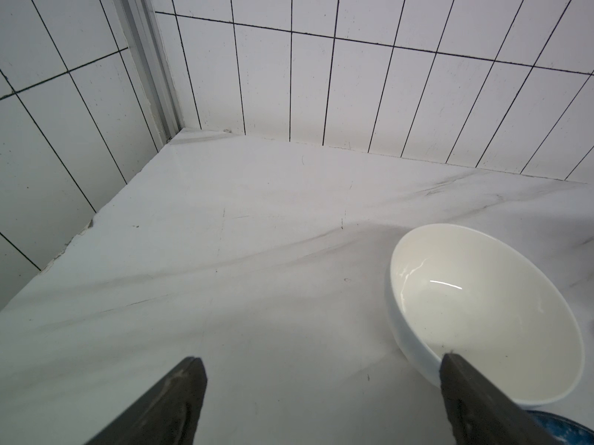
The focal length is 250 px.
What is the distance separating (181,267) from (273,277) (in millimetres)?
83

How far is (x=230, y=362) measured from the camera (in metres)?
0.181

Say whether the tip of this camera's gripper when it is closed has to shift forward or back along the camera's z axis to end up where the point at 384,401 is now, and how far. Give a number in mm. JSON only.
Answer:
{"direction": "forward", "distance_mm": 71}

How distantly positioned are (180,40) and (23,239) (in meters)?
0.293

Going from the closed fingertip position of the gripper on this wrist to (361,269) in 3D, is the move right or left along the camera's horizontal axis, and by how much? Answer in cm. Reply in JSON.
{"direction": "right", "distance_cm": 5.7}

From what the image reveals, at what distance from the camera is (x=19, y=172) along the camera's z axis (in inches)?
10.25

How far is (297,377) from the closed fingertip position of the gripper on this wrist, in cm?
9.6

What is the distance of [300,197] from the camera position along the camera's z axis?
12.03 inches

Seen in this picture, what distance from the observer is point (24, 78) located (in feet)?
0.846

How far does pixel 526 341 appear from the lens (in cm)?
16.4

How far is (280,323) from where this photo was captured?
200 millimetres

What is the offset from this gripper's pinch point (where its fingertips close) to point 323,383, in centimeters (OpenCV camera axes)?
(1.3, 5.4, 7.8)

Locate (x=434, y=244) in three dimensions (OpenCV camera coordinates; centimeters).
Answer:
(10.9, 1.7, 19.2)

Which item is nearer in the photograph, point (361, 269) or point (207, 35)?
point (361, 269)

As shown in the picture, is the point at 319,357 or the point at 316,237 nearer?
the point at 319,357

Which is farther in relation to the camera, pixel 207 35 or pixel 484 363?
pixel 207 35

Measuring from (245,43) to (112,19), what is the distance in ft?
0.504

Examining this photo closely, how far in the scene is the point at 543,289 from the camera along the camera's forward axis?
0.164 metres

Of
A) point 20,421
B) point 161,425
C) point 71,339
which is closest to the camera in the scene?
point 161,425

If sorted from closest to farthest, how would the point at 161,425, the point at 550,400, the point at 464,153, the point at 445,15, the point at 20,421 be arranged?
1. the point at 161,425
2. the point at 550,400
3. the point at 20,421
4. the point at 445,15
5. the point at 464,153

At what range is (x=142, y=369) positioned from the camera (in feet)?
0.578

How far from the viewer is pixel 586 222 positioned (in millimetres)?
301

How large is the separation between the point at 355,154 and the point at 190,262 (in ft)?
0.897

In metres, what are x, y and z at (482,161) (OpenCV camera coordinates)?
(0.304, -0.093, 0.389)

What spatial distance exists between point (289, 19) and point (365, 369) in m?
0.381

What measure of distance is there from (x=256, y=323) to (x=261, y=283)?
33 mm

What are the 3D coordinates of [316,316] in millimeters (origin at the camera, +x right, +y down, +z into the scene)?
(17, 73, 204)
